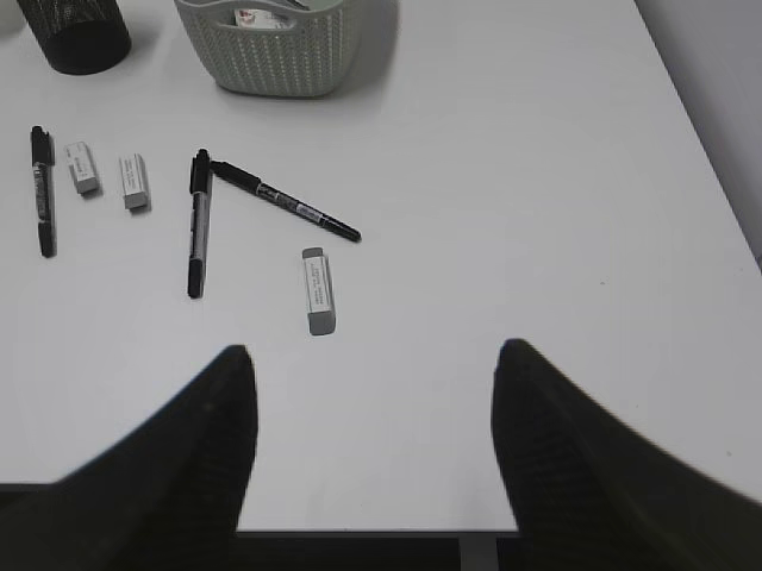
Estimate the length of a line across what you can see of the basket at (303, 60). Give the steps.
Real size ≈ 13.5 cm
Edge pixels: (194, 48), (356, 48)
Size in the image = 356 - 194 = 162 px
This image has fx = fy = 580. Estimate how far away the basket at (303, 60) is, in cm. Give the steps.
Depth = focal length · real size / size in the image = 580 · 13.5 / 162 = 48.3 cm
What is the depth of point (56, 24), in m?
0.51
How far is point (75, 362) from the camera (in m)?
0.37
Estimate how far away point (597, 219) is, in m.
0.44
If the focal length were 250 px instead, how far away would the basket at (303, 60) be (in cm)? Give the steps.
Depth = focal length · real size / size in the image = 250 · 13.5 / 162 = 20.8 cm
